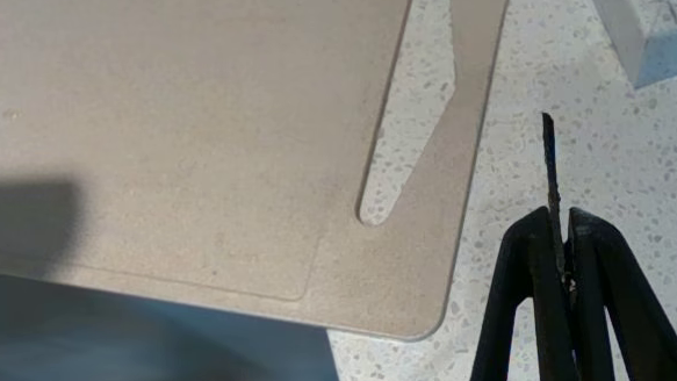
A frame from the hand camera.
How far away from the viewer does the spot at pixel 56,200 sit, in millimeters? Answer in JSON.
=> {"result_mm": 375}
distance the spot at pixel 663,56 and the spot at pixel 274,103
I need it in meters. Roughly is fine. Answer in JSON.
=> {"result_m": 0.18}
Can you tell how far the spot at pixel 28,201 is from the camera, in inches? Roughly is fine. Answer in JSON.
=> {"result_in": 15}
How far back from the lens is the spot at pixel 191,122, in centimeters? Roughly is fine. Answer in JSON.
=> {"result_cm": 38}
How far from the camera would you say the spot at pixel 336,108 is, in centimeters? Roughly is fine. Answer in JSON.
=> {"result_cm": 37}
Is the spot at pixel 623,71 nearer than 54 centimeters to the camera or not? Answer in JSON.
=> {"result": true}
